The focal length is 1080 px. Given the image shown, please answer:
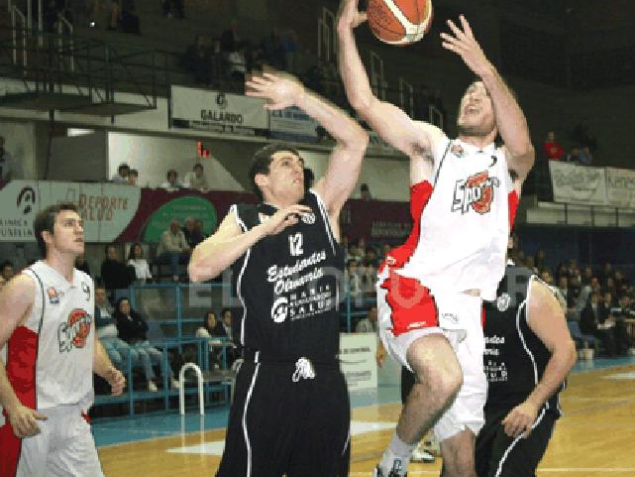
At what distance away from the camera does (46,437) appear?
17.1ft

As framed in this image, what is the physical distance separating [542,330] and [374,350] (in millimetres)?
9150

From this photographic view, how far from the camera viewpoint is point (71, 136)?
15.7m

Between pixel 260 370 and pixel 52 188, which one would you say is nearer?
pixel 260 370

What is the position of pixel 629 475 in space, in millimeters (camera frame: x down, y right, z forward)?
(1799, 2371, 8168)

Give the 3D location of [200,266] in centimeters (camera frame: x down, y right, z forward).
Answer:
(12, -50, 463)

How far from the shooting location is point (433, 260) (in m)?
5.49

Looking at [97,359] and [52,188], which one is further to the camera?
[52,188]

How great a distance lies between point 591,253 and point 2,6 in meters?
13.5

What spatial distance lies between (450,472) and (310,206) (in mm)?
1418

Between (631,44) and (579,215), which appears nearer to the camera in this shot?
(579,215)

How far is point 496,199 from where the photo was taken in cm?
580

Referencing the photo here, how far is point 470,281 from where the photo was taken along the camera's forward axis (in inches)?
217

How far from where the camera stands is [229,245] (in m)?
4.63

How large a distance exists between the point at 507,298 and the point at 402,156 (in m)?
15.6

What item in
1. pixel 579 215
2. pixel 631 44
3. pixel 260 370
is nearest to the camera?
pixel 260 370

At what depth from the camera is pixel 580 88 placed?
2738 cm

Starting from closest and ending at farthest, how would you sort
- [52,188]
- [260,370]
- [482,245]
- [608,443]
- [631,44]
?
[260,370] → [482,245] → [608,443] → [52,188] → [631,44]

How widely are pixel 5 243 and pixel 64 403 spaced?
7.34m

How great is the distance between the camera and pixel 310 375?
475 cm

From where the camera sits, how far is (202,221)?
1399 centimetres

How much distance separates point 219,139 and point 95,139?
2.45 metres

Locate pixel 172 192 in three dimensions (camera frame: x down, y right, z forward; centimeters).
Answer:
(-58, -183, 1366)
